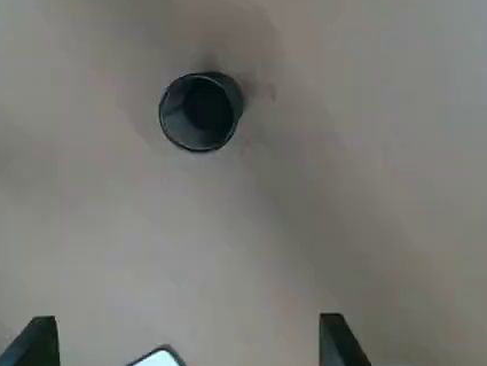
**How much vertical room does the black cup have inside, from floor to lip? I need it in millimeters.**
78

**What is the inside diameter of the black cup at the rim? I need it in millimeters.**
80

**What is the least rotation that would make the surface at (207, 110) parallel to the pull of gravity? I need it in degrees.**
88

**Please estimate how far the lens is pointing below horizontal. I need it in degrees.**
71

